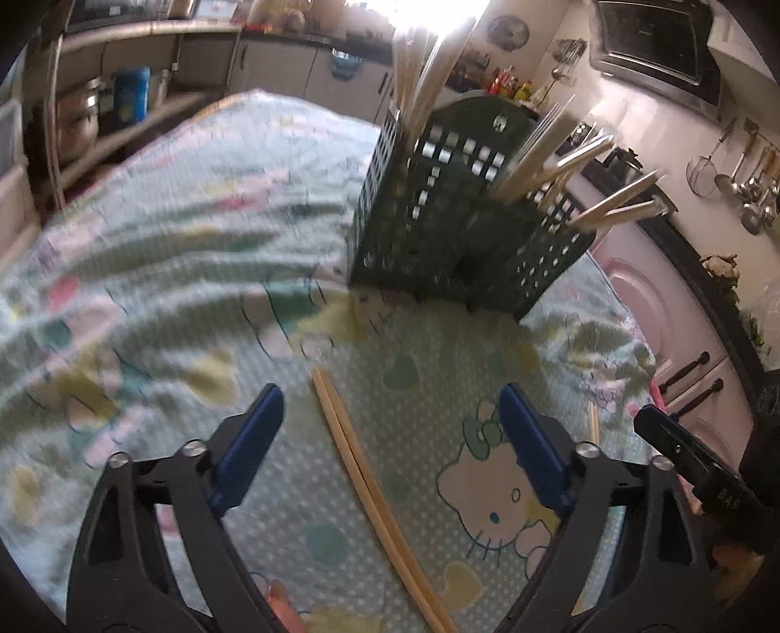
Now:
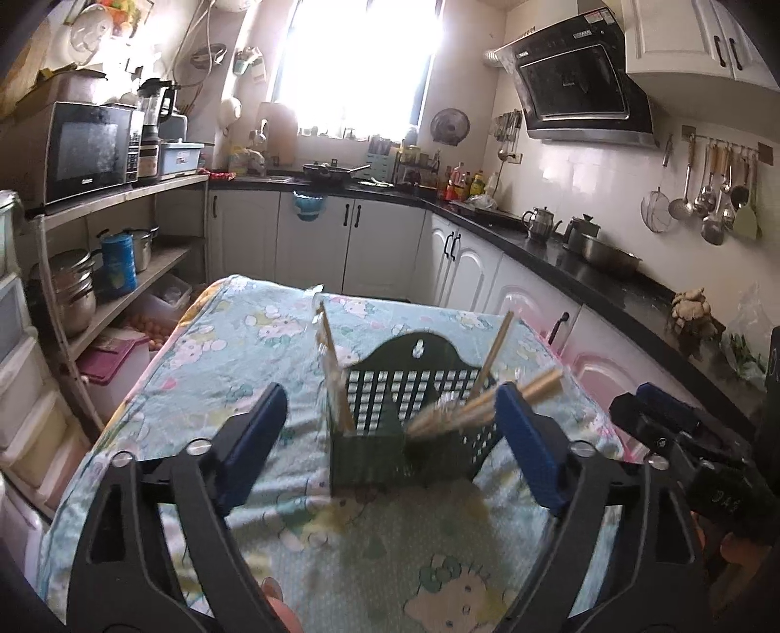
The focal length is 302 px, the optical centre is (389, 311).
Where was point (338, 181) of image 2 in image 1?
[381, 50]
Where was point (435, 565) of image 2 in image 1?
[482, 416]
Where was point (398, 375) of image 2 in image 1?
[469, 145]
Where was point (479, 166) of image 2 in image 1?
[529, 76]
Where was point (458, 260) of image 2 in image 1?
hidden
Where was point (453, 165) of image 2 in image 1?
[503, 67]
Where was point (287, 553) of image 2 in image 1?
[265, 359]
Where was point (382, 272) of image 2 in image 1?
hidden
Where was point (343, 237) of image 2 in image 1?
[375, 104]
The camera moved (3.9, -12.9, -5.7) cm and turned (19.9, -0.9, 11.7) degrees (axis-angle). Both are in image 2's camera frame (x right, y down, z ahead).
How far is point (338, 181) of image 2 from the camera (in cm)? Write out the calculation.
Same point in image 1: (381, 50)
Lens distortion: too large to triangulate
Depth by eye ≈ 156.2 cm
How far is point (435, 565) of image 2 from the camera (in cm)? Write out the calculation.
Same point in image 1: (482, 416)
Lens distortion: too large to triangulate
Depth by eye ≈ 20.8 cm
